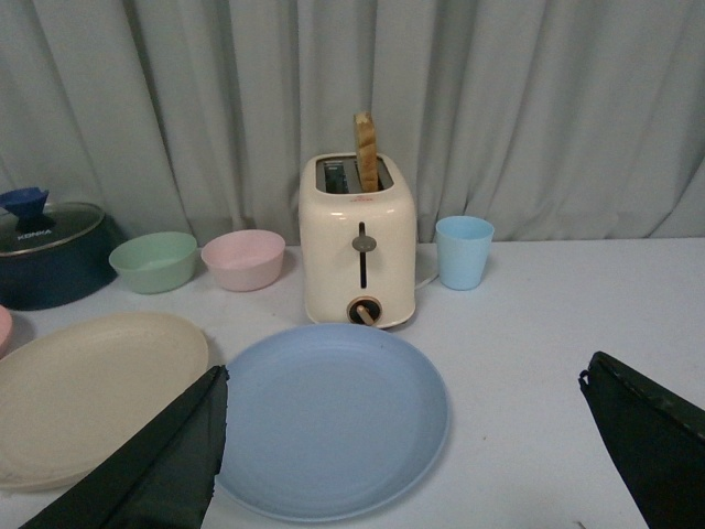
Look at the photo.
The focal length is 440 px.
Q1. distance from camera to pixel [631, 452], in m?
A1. Around 0.086 meters.

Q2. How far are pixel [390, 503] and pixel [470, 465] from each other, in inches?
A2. Around 3.1 inches.

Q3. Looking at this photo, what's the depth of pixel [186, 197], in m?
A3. Around 0.662 meters.

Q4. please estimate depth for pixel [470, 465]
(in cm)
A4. Around 36.9 centimeters.

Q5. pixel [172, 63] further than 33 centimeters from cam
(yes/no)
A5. Yes.

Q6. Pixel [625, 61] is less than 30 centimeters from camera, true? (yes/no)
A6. No.

